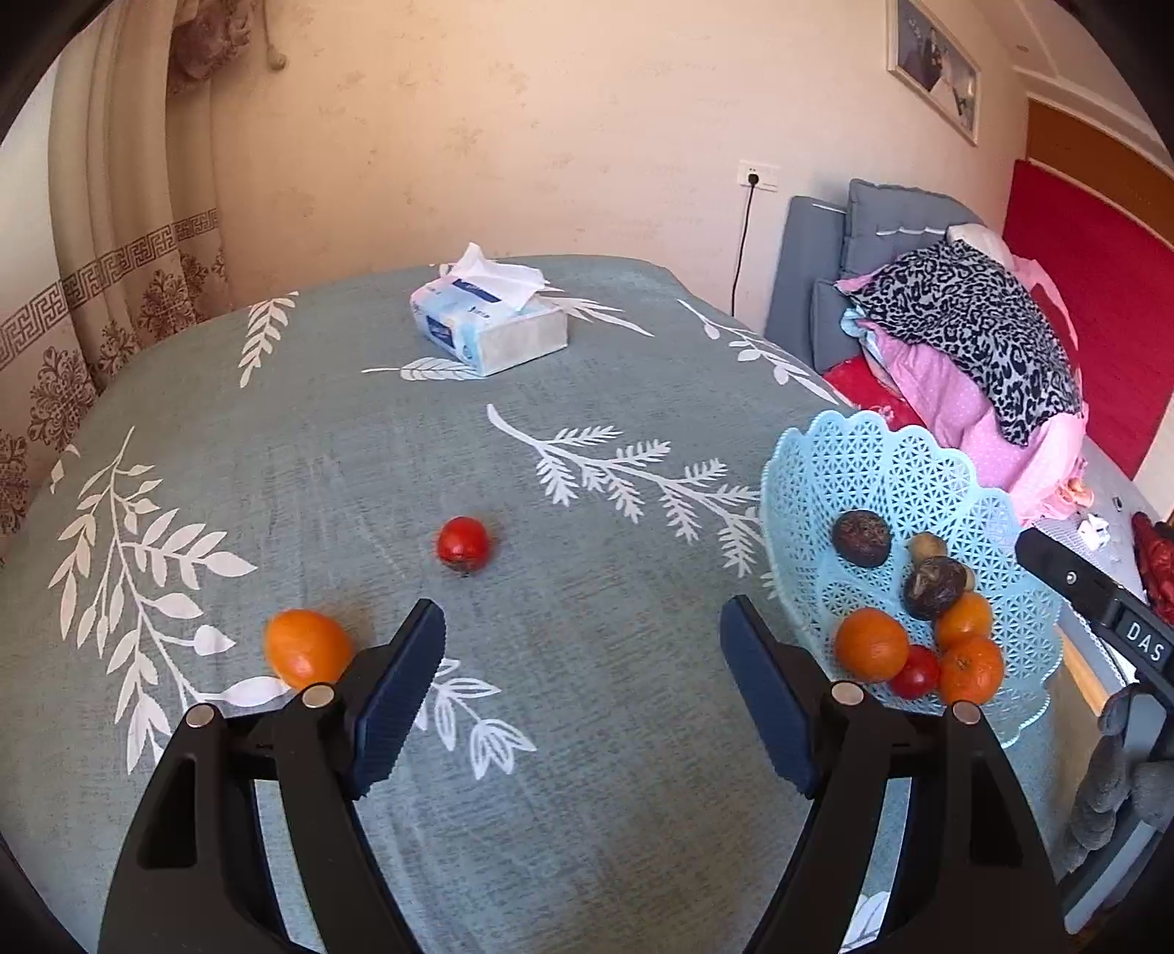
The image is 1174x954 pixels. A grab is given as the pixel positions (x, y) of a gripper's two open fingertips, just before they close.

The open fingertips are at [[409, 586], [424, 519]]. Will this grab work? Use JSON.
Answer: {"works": false, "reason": "misses"}

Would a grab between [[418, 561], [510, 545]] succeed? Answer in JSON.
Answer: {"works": true}

